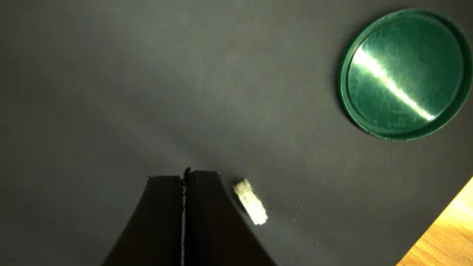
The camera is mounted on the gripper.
Prompt: If a robot told to pick up whichever of the white terminal or the green lid is on the right grabbed the wrong one, which did it grab?
Response: the white terminal

Prompt: Suppose the planner mirrors the frame horizontally. Which side, left or right, holds the green lid?
Response: left

